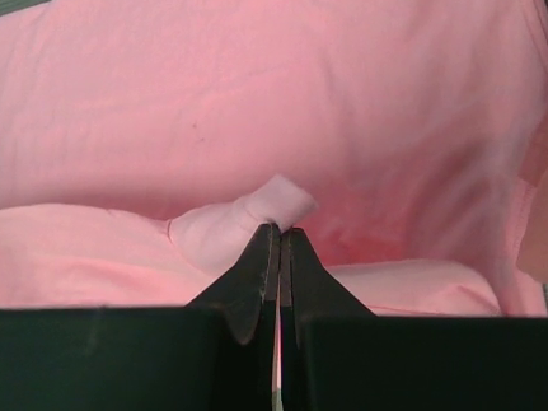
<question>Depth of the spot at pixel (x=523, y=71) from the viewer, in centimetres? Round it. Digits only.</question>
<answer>25</answer>
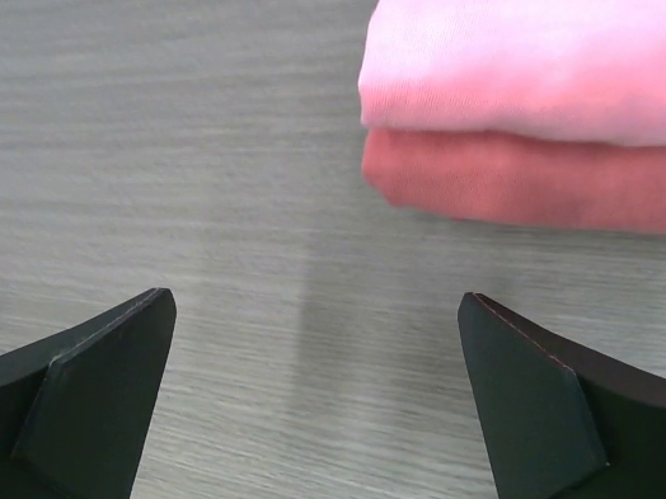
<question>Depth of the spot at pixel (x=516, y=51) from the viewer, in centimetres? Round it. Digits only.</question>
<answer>12</answer>
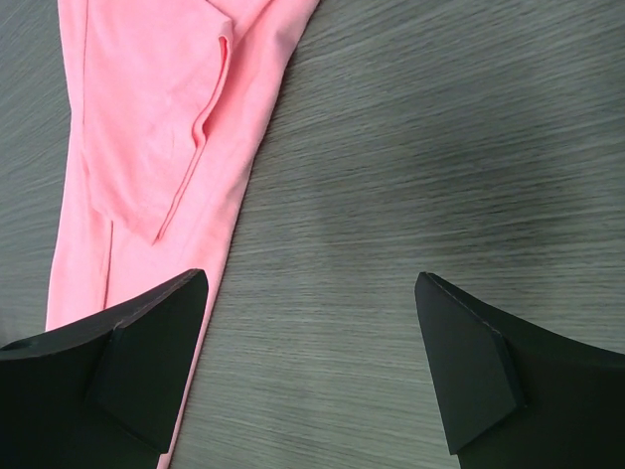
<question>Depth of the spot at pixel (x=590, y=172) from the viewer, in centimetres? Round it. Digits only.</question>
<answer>14</answer>
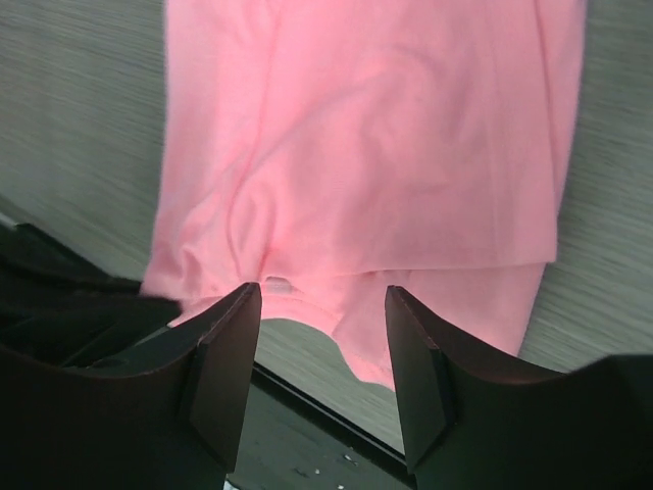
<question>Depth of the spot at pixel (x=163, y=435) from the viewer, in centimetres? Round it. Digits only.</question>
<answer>6</answer>
